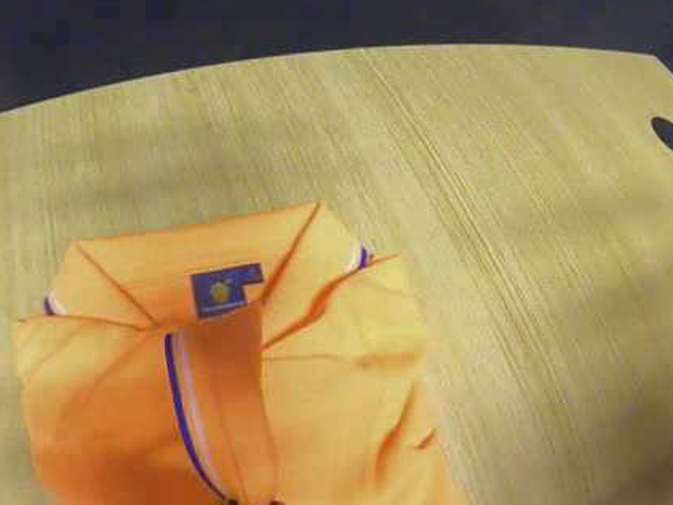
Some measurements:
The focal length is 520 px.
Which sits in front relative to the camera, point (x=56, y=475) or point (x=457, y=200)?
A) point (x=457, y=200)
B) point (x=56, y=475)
B
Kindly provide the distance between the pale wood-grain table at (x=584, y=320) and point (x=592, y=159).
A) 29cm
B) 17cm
B
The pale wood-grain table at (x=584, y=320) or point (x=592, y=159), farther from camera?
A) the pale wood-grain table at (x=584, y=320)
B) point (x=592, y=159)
B
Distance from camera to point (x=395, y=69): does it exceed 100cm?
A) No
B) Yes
A
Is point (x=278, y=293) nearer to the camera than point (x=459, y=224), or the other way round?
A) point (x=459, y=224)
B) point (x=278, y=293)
B
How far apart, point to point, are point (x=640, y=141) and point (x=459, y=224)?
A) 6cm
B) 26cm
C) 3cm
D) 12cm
B
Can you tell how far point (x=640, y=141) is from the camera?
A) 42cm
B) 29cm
A
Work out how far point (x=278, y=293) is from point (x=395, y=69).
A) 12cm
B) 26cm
B
